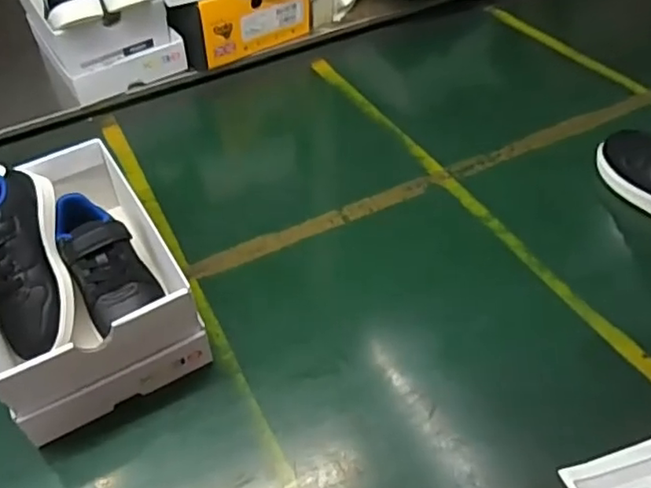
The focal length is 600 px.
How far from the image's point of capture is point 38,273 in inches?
22.01

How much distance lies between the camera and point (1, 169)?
22.87 inches

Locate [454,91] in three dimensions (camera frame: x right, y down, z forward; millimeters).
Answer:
(240, -293, 1185)

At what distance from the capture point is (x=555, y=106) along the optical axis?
44.23 inches

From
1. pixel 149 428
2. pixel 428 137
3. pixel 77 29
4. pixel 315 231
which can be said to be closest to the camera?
pixel 149 428

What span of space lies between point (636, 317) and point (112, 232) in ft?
1.907

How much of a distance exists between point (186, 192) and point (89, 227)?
488 mm

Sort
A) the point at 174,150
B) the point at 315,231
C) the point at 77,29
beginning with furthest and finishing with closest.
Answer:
the point at 174,150
the point at 77,29
the point at 315,231

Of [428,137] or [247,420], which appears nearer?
[247,420]

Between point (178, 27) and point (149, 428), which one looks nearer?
point (149, 428)

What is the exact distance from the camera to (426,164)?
80.8cm

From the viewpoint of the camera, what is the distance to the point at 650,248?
2.398 ft

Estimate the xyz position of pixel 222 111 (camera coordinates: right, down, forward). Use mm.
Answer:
(-183, -229, 1021)

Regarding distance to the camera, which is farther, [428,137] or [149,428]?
[428,137]

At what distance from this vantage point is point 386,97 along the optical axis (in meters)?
1.216

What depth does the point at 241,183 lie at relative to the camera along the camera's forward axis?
1103mm

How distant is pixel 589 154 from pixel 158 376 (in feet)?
1.943

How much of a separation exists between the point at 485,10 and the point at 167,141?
60.3 cm

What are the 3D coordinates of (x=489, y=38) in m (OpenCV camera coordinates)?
(0.286, -0.369, 1.113)

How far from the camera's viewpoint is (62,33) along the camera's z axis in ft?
2.779

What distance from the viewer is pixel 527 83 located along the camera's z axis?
44.29 inches

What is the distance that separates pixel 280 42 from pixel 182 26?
17.2cm

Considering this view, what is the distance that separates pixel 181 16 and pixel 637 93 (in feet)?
2.227
